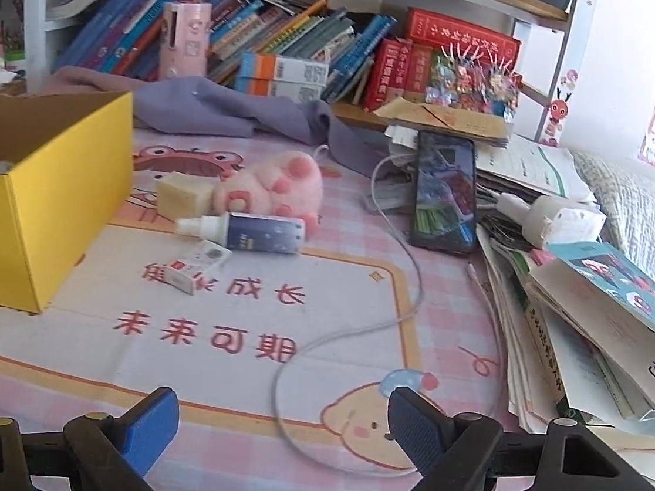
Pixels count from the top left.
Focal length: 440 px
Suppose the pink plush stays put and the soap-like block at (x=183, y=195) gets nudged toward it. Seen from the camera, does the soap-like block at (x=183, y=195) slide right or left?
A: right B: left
A
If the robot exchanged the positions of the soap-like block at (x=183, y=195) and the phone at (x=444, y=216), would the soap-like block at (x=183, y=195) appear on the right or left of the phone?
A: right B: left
A
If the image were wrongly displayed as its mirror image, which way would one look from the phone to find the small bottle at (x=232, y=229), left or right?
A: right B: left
A
